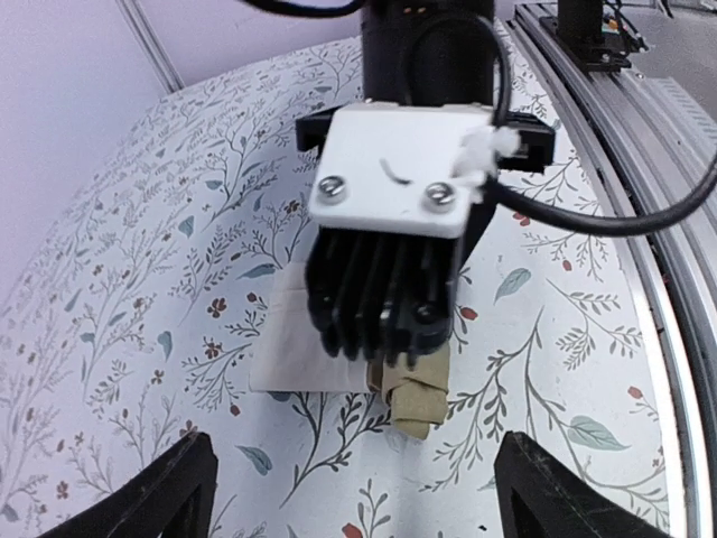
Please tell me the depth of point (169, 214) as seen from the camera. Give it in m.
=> 0.369m.
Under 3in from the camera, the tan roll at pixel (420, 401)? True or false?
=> False.
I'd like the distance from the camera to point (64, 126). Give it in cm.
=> 49.8cm.
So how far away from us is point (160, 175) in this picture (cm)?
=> 44.1cm.
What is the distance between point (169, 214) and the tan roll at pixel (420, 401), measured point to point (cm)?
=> 33.2cm.
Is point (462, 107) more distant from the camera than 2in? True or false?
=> True.
